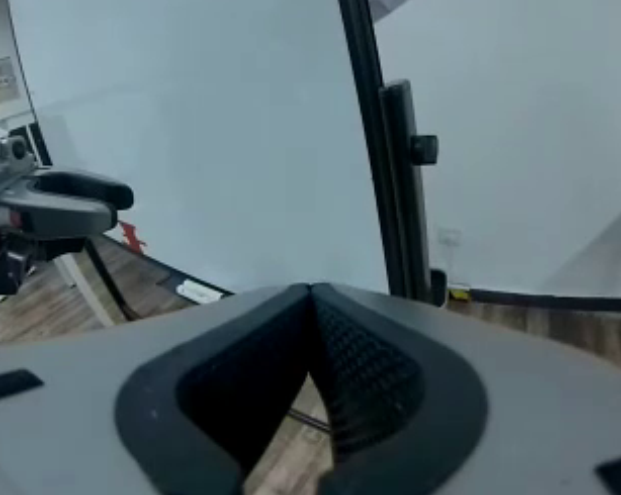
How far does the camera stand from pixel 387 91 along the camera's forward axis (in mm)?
199

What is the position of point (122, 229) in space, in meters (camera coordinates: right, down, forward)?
(-0.477, -0.021, 0.720)

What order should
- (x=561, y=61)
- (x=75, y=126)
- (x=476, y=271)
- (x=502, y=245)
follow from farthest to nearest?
(x=476, y=271) → (x=502, y=245) → (x=561, y=61) → (x=75, y=126)

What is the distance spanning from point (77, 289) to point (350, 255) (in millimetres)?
2542

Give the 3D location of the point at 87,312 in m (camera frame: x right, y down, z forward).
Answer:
(-1.471, 0.528, 1.882)

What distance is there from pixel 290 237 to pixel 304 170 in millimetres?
99

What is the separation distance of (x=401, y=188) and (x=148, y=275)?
2.240m

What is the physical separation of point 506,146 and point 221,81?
102.1cm

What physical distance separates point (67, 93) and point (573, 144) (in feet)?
4.881

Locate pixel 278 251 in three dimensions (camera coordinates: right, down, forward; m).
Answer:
(-0.042, 0.006, 0.404)

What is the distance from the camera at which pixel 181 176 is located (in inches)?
16.94

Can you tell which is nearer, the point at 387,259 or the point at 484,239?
the point at 387,259

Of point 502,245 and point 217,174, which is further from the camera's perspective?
point 502,245

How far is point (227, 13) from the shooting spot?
23.0 cm

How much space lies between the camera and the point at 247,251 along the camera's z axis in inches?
17.44

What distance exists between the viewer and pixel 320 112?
25.2 centimetres

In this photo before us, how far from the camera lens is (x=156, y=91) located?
0.352m

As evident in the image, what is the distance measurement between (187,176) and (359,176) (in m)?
0.273

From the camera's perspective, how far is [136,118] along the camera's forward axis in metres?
0.415

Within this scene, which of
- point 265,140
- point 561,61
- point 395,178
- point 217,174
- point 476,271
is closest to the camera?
point 395,178

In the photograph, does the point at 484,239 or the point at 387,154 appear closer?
the point at 387,154

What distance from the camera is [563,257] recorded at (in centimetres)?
105.6

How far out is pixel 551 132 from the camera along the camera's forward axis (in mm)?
815
